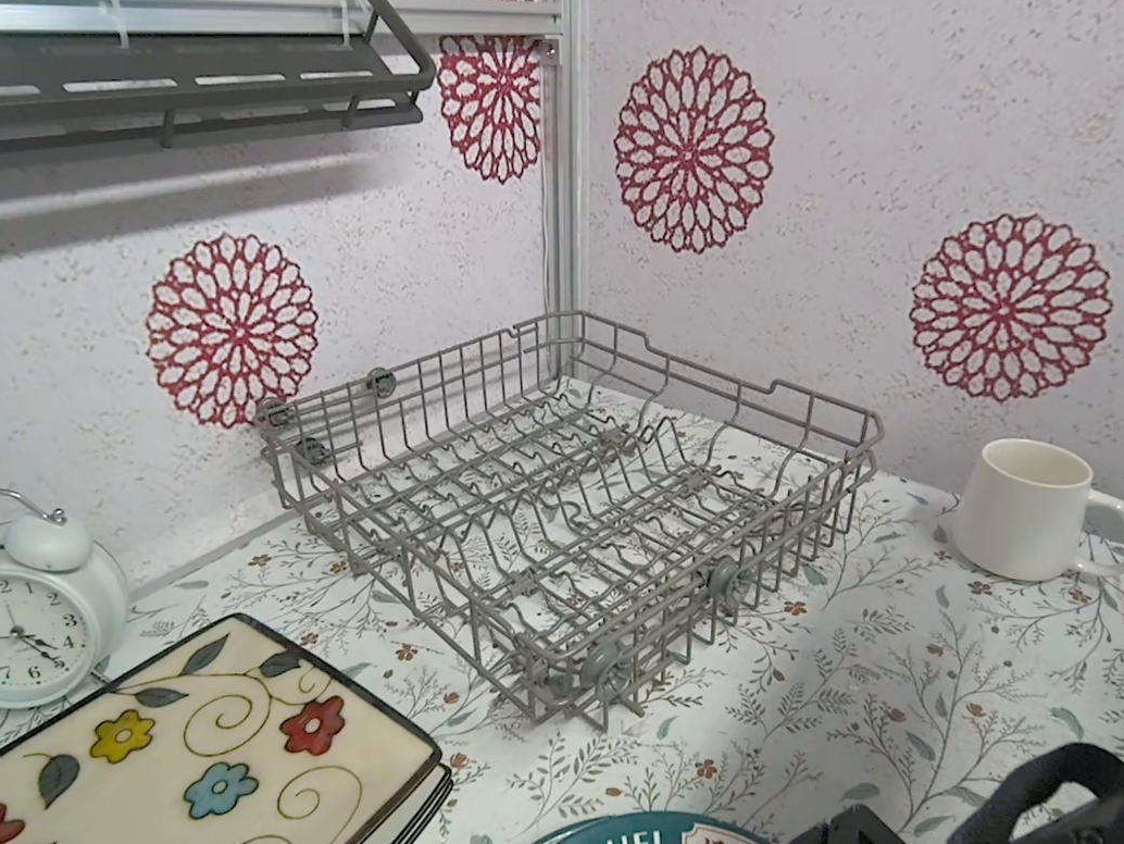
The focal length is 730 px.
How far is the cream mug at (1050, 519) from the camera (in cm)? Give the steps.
Physical size ≈ 11.0 cm
Opposite edges: (1026, 581), (1077, 454)
Size in pixels = √((1077 - 1026)² + (581 - 454)²) = 137 px
Distance = focal length · physical size / size in pixels = 730 · 11.0 / 137 = 58.6 cm
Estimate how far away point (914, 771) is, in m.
0.466
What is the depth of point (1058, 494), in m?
0.592
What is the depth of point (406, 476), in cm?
78.8
